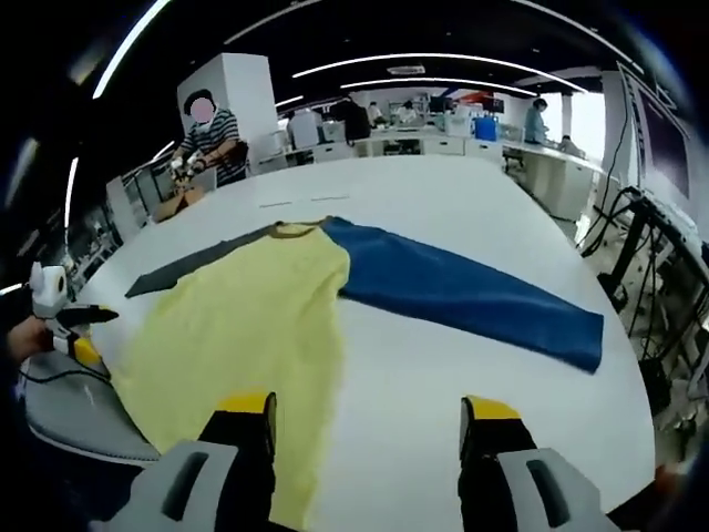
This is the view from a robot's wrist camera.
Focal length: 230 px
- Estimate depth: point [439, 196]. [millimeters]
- 475 mm.
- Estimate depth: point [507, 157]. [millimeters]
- 2773 mm.
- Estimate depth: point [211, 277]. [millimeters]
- 323 mm.
